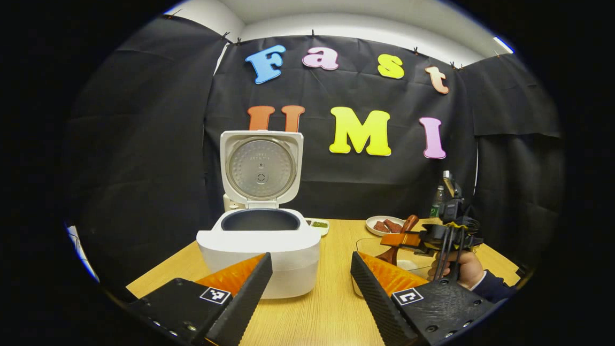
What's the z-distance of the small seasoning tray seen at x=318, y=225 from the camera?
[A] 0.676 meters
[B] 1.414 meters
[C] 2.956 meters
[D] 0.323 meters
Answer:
A
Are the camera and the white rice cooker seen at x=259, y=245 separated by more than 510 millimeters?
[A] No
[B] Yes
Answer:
A
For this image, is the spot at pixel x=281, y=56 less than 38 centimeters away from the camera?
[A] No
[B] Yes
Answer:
A
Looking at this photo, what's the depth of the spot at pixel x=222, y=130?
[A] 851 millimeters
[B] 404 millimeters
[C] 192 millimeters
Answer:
A
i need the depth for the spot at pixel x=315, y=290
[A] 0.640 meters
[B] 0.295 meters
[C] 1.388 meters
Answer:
B
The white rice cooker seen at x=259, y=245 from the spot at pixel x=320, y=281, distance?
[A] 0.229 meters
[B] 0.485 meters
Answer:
A
